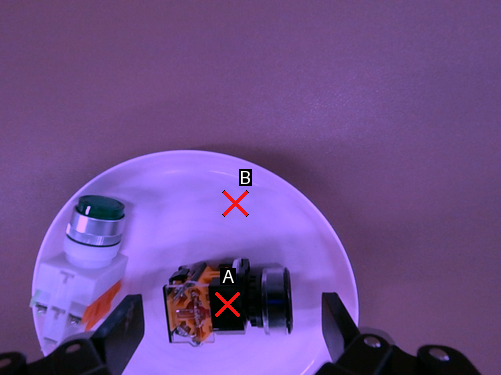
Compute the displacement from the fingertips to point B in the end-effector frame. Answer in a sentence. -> Seen from the gripper's frame, the fingertips reach point B by moving 1 mm to the right, 50 mm up and 17 mm forward.
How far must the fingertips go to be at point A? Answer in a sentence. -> The distance separating point A from the fingertips is 7 mm.
